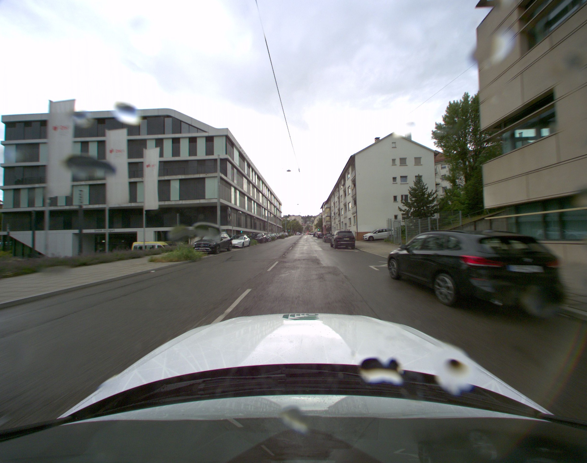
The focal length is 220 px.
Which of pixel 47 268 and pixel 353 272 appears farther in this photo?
pixel 47 268

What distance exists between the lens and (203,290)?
6.55m

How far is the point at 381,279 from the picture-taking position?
25.0 ft

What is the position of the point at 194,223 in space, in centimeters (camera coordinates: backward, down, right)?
(-3374, -94, -1585)

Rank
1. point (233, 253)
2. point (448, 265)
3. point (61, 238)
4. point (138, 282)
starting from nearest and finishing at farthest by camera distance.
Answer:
point (448, 265)
point (138, 282)
point (233, 253)
point (61, 238)

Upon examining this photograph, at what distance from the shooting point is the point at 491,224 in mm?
17123

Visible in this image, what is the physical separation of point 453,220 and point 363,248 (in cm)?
1291

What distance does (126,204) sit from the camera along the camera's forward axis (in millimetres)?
13243

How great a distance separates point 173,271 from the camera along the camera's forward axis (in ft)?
34.3

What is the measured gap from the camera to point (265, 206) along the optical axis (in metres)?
63.6

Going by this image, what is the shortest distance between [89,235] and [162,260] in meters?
36.4

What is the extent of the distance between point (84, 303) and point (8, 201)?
167 feet

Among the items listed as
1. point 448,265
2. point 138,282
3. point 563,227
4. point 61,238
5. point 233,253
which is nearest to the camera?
point 448,265

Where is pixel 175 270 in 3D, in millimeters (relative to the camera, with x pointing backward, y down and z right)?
(-10743, 1936, -5962)

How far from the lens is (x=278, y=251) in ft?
63.2

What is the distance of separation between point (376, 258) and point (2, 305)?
48.7 feet

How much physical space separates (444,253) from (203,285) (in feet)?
22.8

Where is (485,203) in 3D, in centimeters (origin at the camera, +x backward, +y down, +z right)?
(-1183, -141, 1012)

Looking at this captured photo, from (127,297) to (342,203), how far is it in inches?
1649

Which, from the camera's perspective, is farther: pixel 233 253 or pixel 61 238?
pixel 61 238

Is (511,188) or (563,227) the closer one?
(563,227)

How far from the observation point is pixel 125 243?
3904 cm

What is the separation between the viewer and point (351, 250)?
65.8 ft
